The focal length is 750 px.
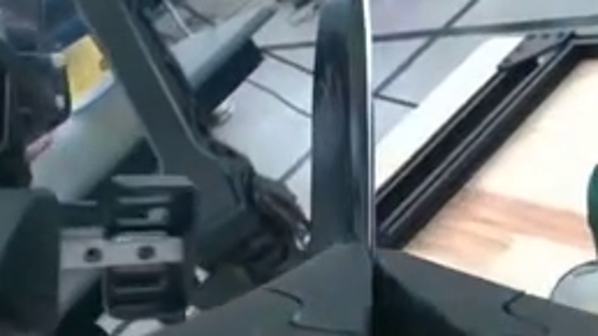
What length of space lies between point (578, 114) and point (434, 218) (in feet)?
0.52

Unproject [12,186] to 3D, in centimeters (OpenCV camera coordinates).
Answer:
(-11.0, 0.7, 29.0)

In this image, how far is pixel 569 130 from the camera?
26.03 inches

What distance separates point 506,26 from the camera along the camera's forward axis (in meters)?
3.24

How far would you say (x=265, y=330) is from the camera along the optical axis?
7.0cm

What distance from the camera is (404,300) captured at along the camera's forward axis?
3.44 inches

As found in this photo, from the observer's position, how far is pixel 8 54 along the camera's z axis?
0.909 ft

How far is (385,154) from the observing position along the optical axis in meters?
0.82

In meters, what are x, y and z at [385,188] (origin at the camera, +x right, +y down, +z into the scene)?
(0.085, 0.020, 0.735)

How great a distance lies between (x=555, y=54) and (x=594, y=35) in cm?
4.0

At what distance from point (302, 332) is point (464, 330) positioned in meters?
0.02

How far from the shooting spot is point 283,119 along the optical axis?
3.79 m

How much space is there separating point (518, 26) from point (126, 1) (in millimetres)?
2811

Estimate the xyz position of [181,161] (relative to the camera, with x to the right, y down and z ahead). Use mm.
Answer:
(-97, -6, 624)

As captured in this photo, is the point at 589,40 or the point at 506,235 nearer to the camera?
the point at 506,235

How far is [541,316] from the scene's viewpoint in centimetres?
7.5

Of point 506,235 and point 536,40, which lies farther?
point 536,40

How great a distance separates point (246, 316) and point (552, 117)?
0.67m

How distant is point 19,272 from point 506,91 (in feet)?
1.98

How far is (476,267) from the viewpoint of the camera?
58.7cm
